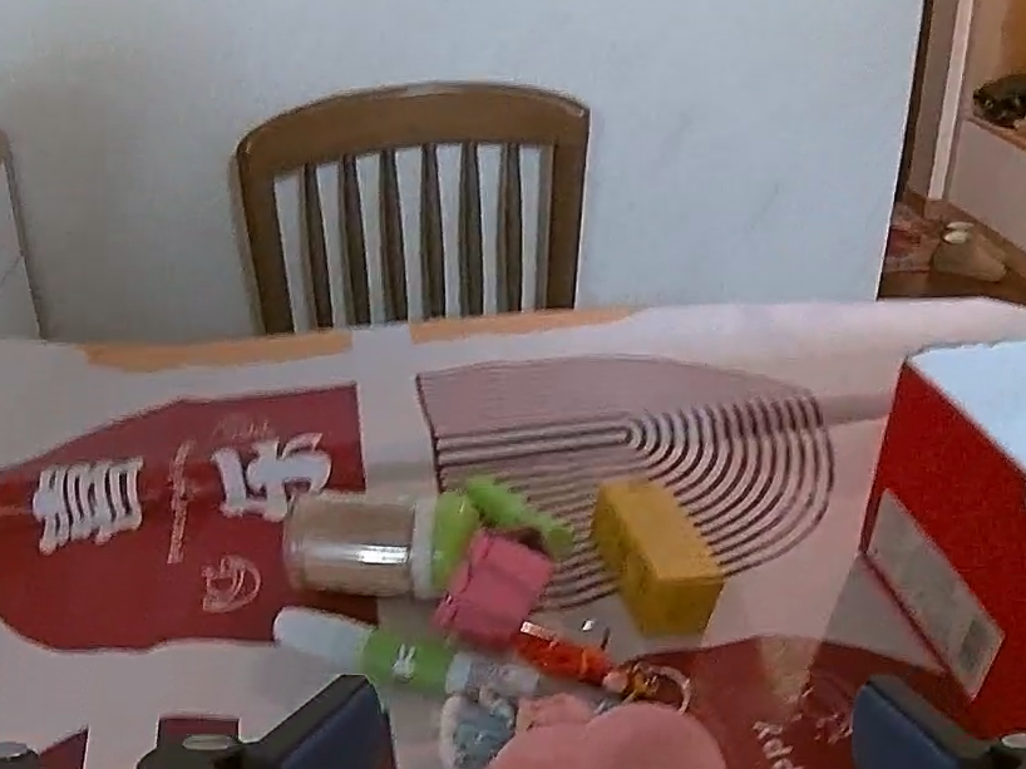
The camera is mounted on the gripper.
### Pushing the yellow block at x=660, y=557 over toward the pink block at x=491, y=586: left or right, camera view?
left

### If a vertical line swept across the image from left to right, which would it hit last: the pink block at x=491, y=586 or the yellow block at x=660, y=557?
the yellow block

